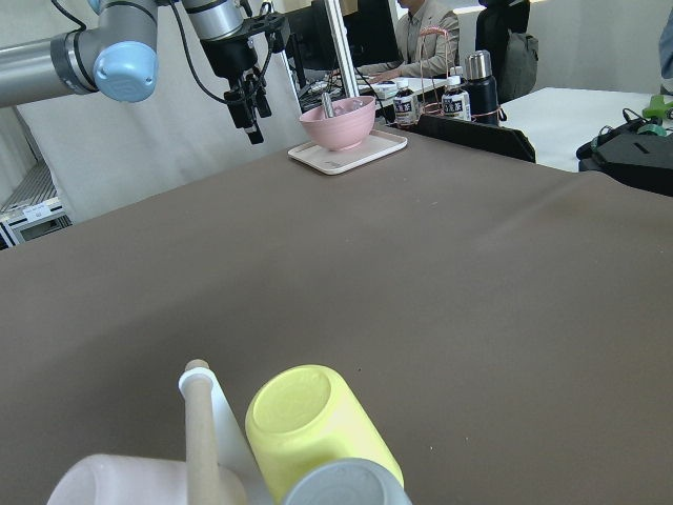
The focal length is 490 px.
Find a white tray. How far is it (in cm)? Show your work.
Location: (380, 144)
Edges: (302, 161), (406, 143)
Span in pixels = √((406 - 302)² + (161 - 143)²) = 106 px
Actual span ≈ 26.4 cm
Distance from the camera = focal length × actual span / span in pixels = 490 × 26.4 / 106 = 122.0 cm
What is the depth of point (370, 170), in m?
1.06
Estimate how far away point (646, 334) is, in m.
0.45
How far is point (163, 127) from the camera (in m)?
1.85
